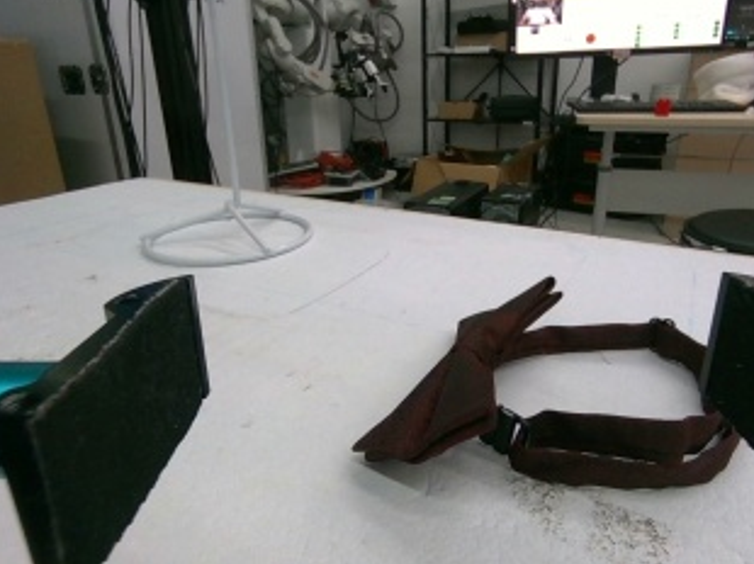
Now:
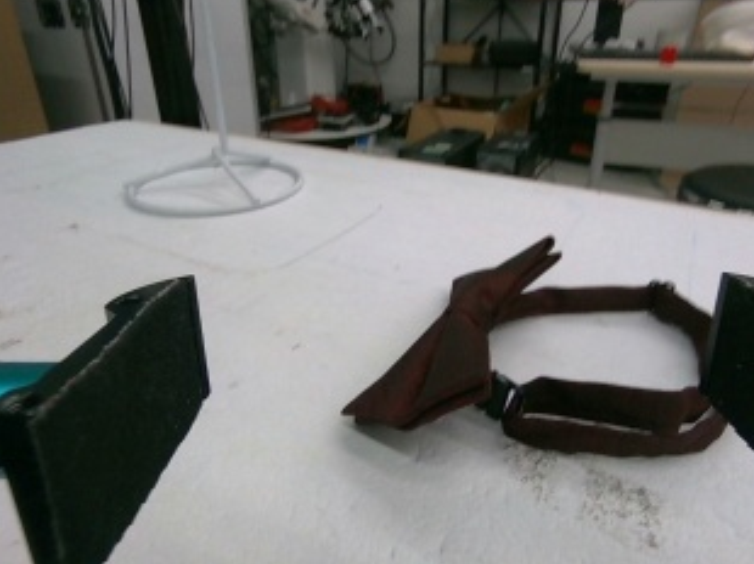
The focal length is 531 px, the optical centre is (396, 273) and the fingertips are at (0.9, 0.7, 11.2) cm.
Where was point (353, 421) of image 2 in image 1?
[363, 458]
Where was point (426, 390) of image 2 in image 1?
[434, 423]
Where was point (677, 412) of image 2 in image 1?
[680, 441]
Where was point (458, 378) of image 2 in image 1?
[464, 410]
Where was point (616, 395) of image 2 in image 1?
[619, 425]
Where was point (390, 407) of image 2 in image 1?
[399, 441]
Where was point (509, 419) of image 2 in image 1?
[516, 452]
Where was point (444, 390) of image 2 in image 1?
[451, 422]
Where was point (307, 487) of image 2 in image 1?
[319, 522]
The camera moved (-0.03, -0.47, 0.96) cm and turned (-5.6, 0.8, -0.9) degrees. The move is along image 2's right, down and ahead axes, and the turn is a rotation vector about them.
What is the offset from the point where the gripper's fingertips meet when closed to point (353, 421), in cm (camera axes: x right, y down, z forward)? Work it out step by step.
In image 1: (363, 458)
Lens distortion: small
Corrected for the turn = (363, 458) rotated by (5.6, -0.8, 0.9) degrees = (354, 401)
Parallax in y = 401 - 421 = -20 px
Pixels from centre = 401 - 273 = 128 px
Depth = (focal length * move down - pixels from centre * move ahead) / parallax = (531 * (-0.47) - 128 * 0.96) / (-20) = (-249.57 - 122.88) / (-20) = -372.45 / (-20) = 18.6 cm
Right of the camera = (x - centre x) * depth / focal length = (353 - 396) * 18.6 / 531 = -1.5 cm
Down from the camera = (y - centre y) * depth / focal length = (421 - 273) * 18.6 / 531 = 5.2 cm
Offset = (right, down, depth) - fingertips = (-1.5, 5.2, 18.6) - (0.9, 0.7, 11.2) = (-2.4, 4.5, 7.4) cm
Between the fingers? no
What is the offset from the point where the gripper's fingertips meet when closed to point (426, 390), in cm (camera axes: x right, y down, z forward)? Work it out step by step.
In image 1: (434, 423)
Lens distortion: small
Corrected for the turn = (434, 423) rotated by (5.6, -0.8, 0.9) degrees = (424, 369)
Parallax in y = 369 - 390 = -21 px
Pixels from centre = 369 - 273 = 96 px
Depth = (focal length * move down - pixels from centre * move ahead) / parallax = (531 * (-0.47) - 96 * 0.96) / (-21) = (-249.57 - 92.16) / (-21) = -341.73 / (-21) = 16.3 cm
Right of the camera = (x - centre x) * depth / focal length = (426 - 396) * 16.3 / 531 = 0.9 cm
Down from the camera = (y - centre y) * depth / focal length = (390 - 273) * 16.3 / 531 = 3.6 cm
Offset = (right, down, depth) - fingertips = (0.9, 3.6, 16.3) - (0.9, 0.7, 11.2) = (0.0, 2.9, 5.1) cm
Between the fingers? no
